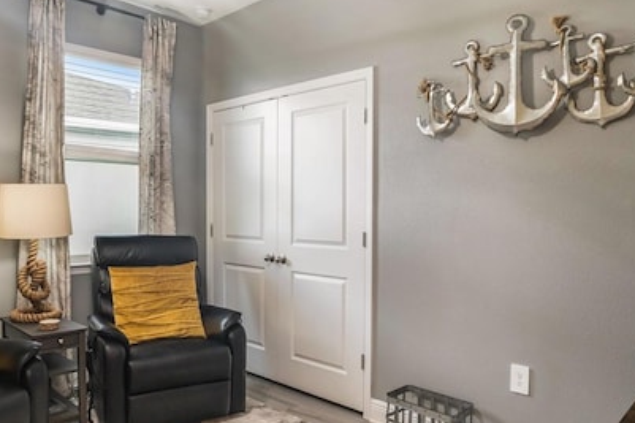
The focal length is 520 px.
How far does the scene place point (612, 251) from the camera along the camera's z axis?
224cm

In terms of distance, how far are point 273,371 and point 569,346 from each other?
2072mm

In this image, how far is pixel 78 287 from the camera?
3.56 metres

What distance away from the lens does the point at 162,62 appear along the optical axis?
392 centimetres

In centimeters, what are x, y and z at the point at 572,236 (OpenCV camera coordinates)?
(114, 11, 235)

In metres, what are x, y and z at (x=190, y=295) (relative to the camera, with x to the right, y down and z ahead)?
(-0.81, 0.53, 3.24)

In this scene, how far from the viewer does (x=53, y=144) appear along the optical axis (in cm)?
332

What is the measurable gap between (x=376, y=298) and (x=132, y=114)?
2.30m

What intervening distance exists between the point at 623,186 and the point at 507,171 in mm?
497

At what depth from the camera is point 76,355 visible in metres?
2.78

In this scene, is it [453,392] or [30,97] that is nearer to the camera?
[453,392]

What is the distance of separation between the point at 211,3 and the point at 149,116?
96 cm

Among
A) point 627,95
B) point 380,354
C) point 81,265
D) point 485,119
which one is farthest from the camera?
point 81,265

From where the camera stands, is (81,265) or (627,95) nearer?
(627,95)

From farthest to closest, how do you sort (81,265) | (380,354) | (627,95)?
(81,265)
(380,354)
(627,95)

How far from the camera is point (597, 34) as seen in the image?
226cm

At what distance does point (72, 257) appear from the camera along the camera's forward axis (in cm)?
360

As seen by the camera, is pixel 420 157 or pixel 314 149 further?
pixel 314 149

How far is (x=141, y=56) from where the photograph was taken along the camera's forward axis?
3.87 meters

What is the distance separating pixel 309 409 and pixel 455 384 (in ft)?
3.29

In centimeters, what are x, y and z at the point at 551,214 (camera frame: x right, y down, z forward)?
(108, 1, 241)

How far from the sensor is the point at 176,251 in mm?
3428

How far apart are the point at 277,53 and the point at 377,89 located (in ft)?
3.19
